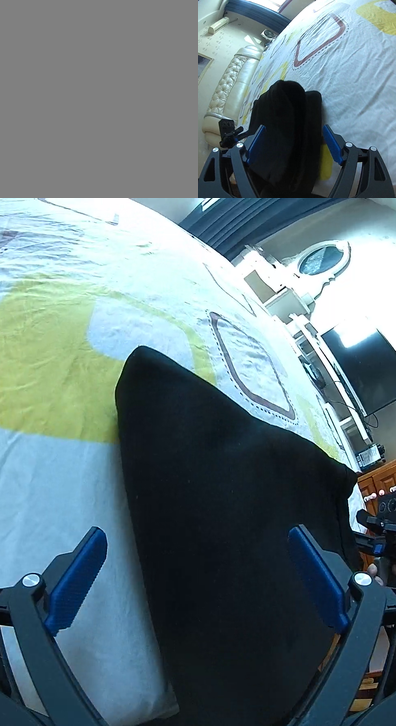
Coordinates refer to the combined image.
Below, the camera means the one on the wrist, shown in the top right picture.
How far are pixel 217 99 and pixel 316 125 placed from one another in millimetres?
1487

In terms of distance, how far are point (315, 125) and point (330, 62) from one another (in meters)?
0.112

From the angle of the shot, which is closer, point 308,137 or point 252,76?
point 308,137

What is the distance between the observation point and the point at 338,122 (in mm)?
109

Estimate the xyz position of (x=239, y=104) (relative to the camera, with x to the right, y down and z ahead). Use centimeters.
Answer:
(-80.6, 7.3, 114.9)

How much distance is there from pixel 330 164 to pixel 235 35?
9.573ft

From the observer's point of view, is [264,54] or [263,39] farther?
[263,39]

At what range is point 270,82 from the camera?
0.367m

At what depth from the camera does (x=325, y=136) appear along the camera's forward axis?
0.095 m

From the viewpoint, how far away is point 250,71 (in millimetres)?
1416

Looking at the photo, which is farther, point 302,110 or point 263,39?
point 263,39

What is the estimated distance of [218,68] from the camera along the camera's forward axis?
4.274 ft

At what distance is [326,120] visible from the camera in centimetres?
12.6

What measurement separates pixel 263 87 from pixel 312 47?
12.45 inches

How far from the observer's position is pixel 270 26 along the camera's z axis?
6.814 feet

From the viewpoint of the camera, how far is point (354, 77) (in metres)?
0.109

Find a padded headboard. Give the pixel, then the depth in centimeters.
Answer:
(232,85), 120.7 centimeters

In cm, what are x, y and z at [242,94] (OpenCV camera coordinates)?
(-80.7, -7.9, 122.4)
